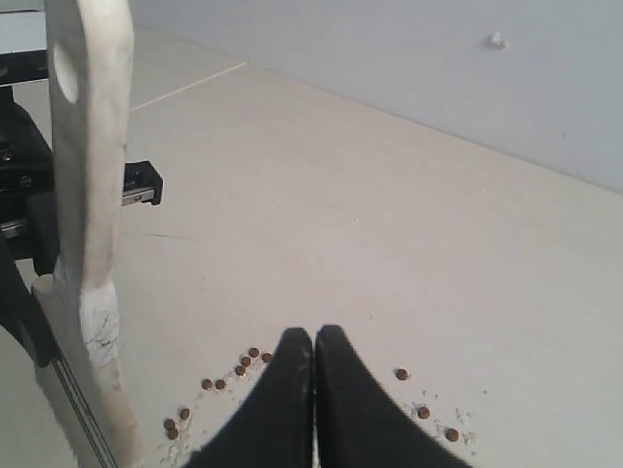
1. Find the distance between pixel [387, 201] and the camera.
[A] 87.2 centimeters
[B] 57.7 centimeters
[B] 57.7 centimeters
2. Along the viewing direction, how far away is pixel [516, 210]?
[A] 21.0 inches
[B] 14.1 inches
[A] 21.0 inches
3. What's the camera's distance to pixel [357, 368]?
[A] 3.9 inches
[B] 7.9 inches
[A] 3.9 inches
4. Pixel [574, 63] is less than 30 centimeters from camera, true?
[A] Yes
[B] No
[B] No
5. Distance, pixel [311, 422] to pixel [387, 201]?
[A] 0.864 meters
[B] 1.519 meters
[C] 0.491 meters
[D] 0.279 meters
[C] 0.491 meters
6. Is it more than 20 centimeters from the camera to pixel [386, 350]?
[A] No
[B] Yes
[B] Yes
